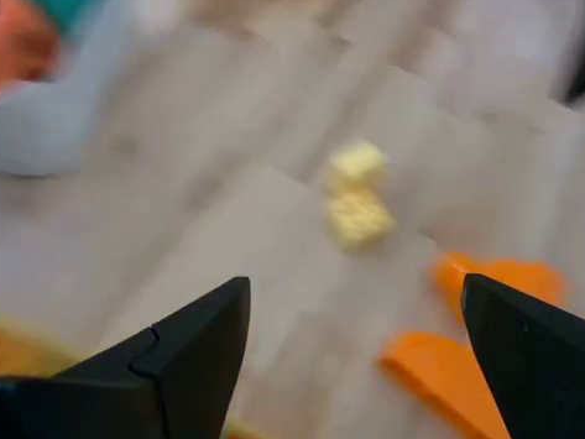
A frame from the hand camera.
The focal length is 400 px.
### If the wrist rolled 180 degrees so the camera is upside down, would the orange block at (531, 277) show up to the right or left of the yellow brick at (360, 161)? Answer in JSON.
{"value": "left"}

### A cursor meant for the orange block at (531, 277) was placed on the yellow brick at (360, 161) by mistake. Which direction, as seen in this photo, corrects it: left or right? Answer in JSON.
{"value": "right"}

